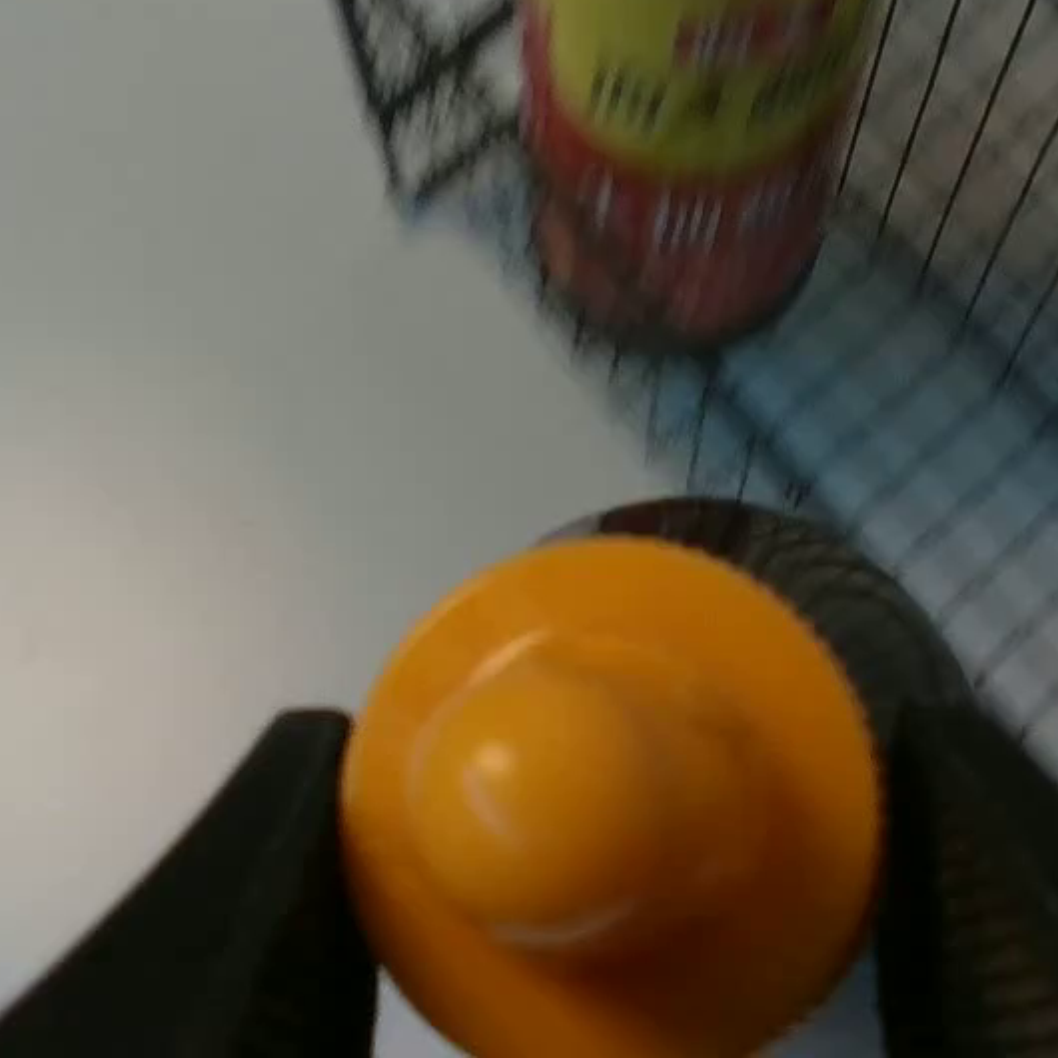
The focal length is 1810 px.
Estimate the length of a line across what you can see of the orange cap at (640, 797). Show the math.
Physical size ≈ 3.0 cm
Opposite edges: (342, 797), (879, 797)
Size in pixels = 879 − 342 = 537 px
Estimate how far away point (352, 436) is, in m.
0.459
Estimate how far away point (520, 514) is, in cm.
44.8
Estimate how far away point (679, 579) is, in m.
0.104
